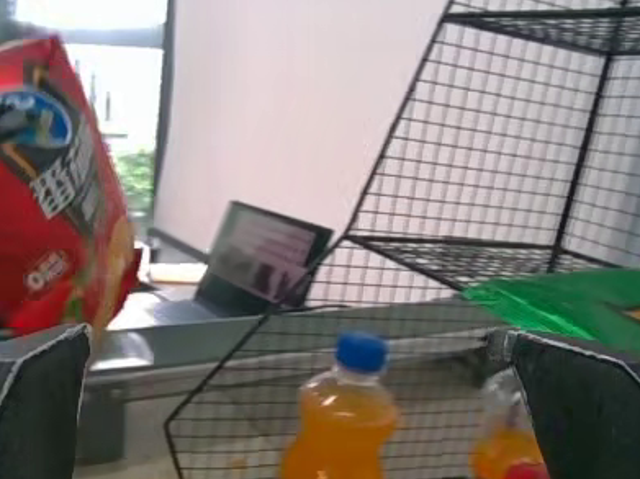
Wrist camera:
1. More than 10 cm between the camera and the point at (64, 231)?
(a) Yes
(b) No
a
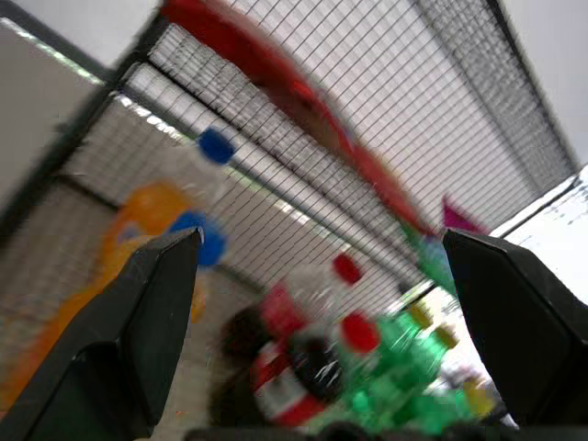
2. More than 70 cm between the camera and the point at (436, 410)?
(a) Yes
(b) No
b
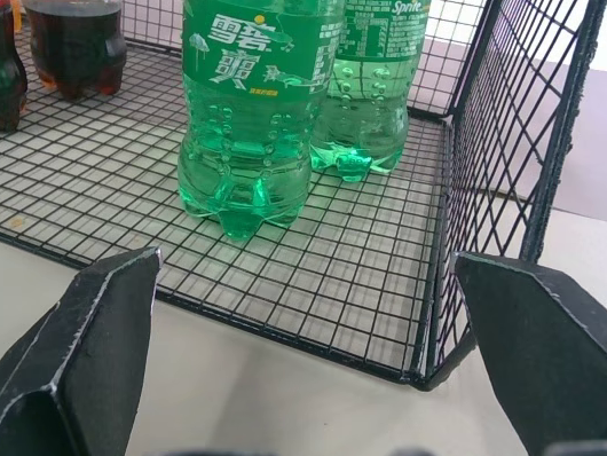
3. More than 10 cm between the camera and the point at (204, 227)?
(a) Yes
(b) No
a
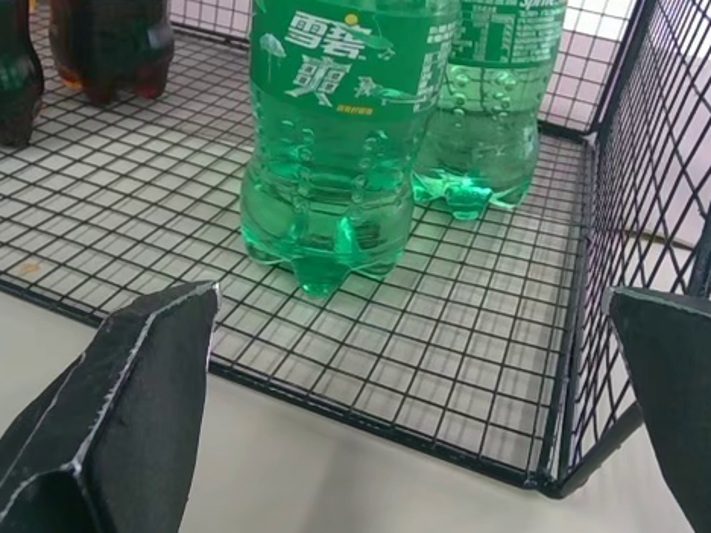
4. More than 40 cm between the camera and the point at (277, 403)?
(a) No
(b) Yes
a
